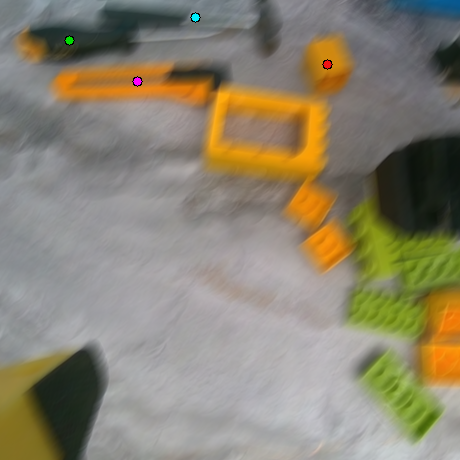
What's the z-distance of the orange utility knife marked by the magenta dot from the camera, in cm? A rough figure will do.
around 34 cm
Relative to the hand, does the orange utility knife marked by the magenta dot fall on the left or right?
left
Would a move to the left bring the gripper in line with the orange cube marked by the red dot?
no
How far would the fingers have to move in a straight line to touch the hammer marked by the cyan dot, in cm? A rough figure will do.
around 38 cm
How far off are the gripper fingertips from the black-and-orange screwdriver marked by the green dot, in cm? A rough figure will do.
around 36 cm
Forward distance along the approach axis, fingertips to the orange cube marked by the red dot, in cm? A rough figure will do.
around 31 cm
